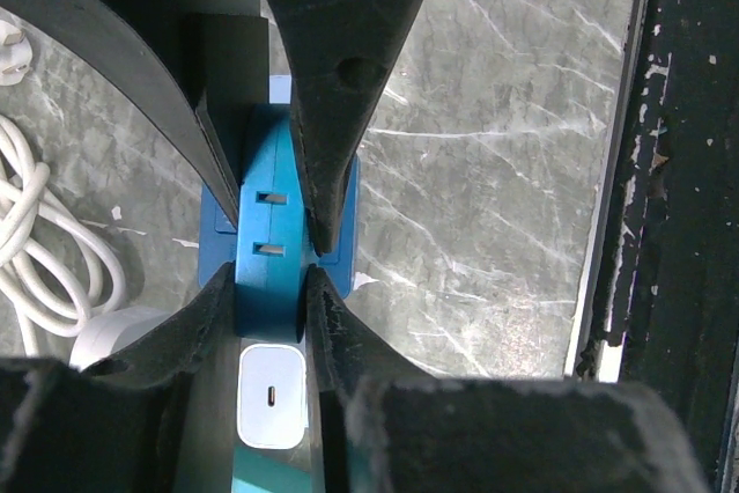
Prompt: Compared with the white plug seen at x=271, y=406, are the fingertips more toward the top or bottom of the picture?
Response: top

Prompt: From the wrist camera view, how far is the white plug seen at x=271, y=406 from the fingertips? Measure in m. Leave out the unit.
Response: 0.079

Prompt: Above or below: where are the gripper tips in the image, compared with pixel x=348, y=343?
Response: above

